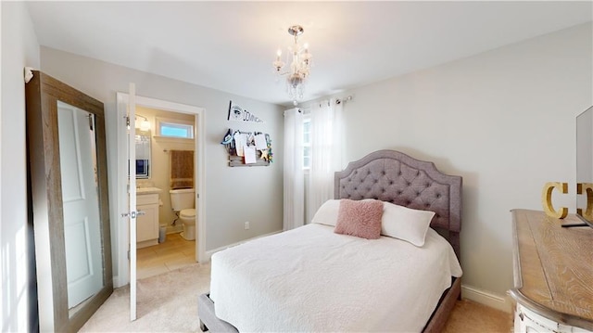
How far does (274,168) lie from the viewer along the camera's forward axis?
3.88 m

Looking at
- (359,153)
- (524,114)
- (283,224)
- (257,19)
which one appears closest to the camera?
(257,19)

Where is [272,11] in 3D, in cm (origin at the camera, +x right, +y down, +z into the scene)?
(-16, -103, 153)

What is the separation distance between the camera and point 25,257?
58.1 inches

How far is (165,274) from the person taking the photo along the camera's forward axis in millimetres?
2727

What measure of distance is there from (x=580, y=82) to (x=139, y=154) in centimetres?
525

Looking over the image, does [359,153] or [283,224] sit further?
[283,224]

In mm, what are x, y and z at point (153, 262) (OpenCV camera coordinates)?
(-1900, 1279, 3053)

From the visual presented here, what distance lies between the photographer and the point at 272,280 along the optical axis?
138 centimetres

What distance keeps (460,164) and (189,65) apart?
291cm

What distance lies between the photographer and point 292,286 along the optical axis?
1.32m

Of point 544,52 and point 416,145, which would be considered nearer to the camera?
point 544,52

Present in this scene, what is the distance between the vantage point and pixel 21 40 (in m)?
1.46

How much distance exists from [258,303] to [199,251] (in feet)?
6.79

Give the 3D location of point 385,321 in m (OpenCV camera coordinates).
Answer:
(0.45, 0.79, 1.17)

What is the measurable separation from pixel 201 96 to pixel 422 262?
3.00 meters

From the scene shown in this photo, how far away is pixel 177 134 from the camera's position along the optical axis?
4305mm

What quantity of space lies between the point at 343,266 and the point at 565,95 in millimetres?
2120

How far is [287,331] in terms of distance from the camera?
112 cm

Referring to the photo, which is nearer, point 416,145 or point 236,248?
point 236,248

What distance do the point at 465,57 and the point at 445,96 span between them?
0.37 m

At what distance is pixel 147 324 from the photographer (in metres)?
1.88

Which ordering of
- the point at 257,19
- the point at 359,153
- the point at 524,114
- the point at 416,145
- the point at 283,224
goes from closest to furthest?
1. the point at 257,19
2. the point at 524,114
3. the point at 416,145
4. the point at 359,153
5. the point at 283,224
